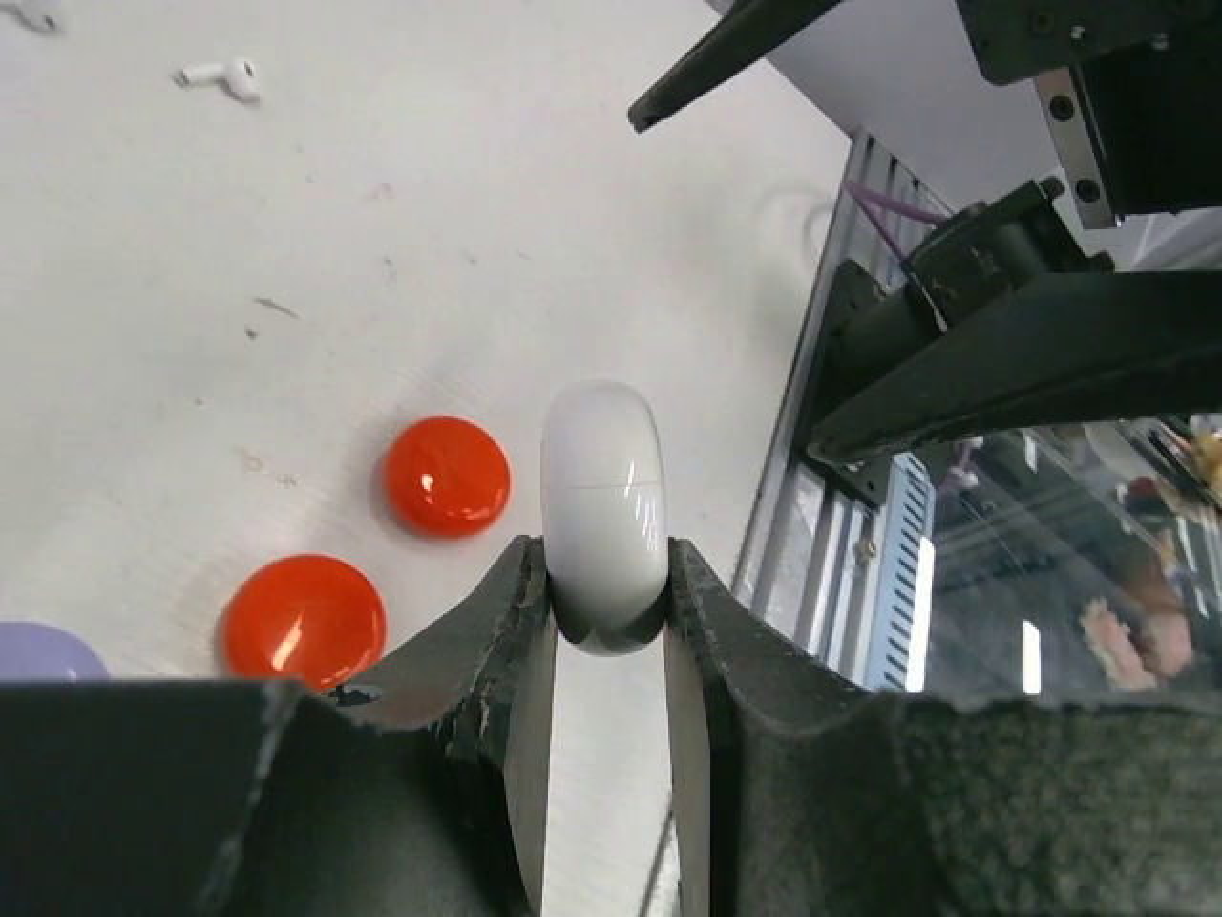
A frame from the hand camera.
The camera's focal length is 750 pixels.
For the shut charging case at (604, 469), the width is 2.0 cm.
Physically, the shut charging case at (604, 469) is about 4.5 cm in length.
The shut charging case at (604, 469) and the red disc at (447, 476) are 17.2 cm apart.
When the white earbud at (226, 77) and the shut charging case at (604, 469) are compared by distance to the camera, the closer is the shut charging case.
